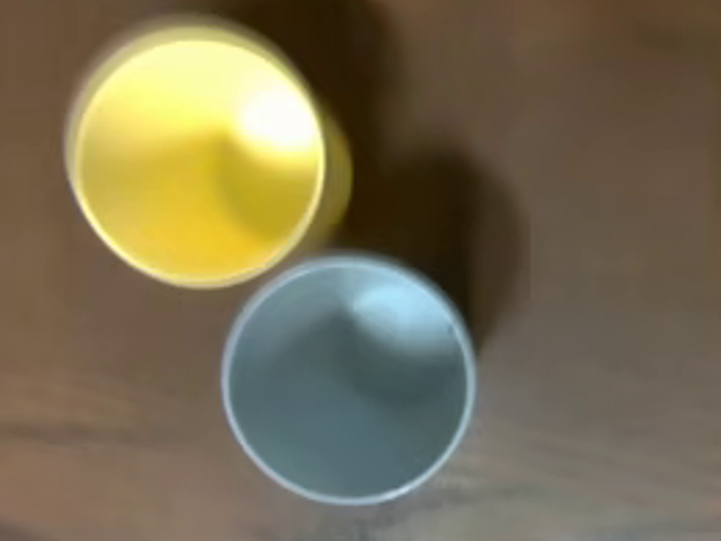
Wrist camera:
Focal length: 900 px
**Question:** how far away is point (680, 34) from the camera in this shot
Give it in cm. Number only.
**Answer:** 32.9

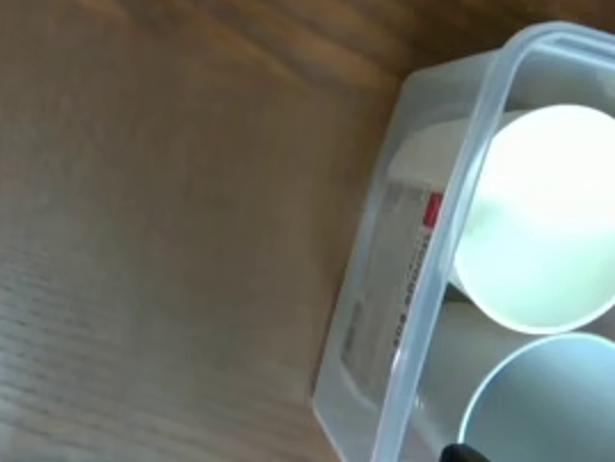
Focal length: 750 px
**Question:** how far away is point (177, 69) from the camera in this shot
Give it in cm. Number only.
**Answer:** 30.2

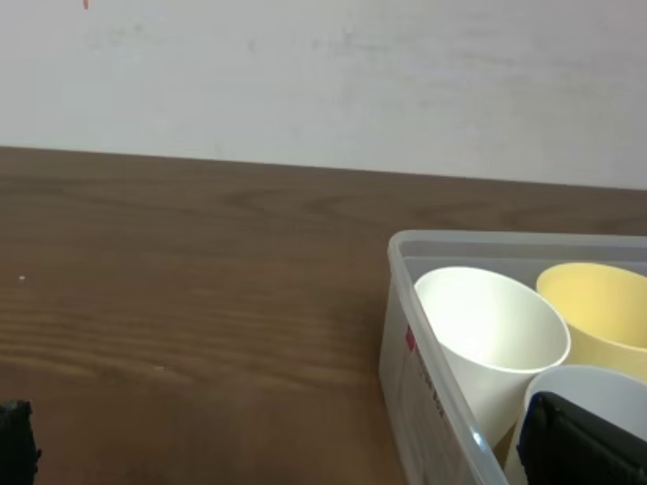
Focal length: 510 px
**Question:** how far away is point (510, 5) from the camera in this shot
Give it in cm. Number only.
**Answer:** 52.7

